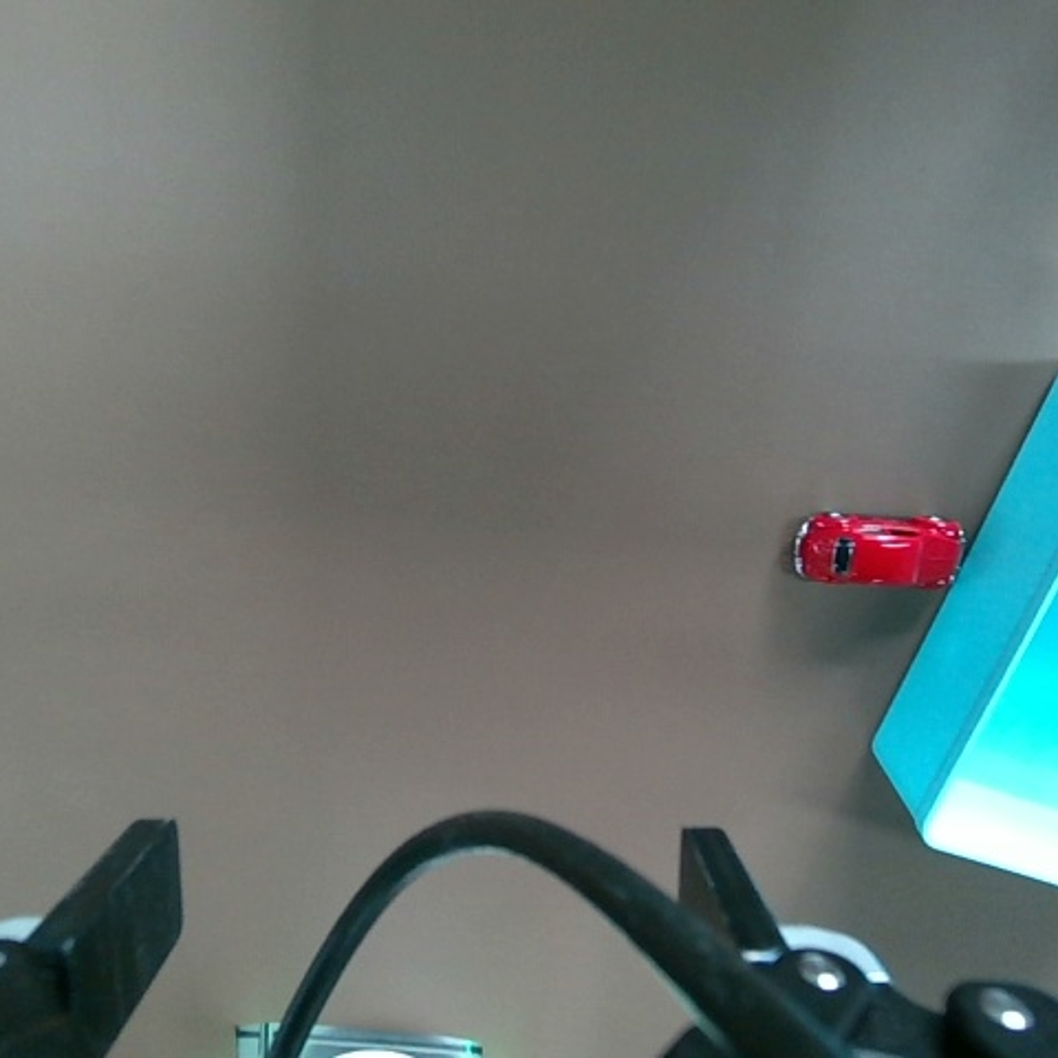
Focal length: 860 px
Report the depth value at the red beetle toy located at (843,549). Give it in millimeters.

535 millimeters

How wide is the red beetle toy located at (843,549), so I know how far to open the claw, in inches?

1.6 inches

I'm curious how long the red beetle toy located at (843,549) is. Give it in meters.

0.102 meters

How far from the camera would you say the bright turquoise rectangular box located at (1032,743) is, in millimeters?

601 millimeters

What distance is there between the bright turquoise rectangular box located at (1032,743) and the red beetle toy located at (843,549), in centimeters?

22.5 centimeters

